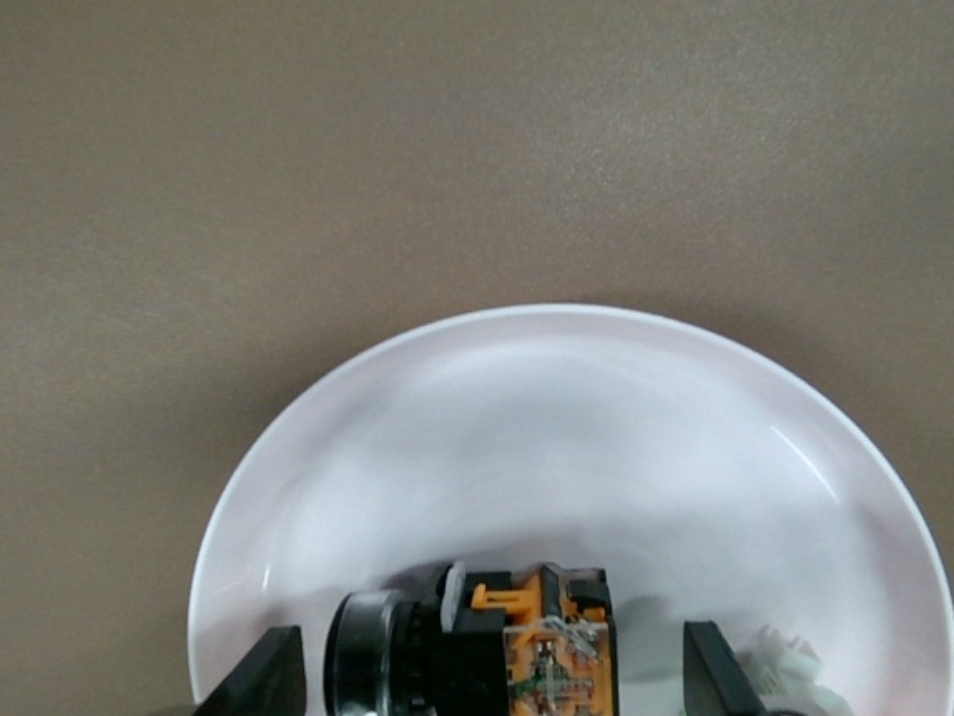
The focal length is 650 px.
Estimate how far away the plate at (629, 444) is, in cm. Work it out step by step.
Physical span ≈ 16.9 cm
Opposite edges: (201, 551), (934, 551)
Span in the image = 934 − 201 = 733 px
Distance from the camera = focal length × physical span / span in the image = 650 × 16.9 / 733 = 15.0 cm
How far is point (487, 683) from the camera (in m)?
0.14
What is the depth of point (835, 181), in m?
0.15
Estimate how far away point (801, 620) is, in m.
0.16
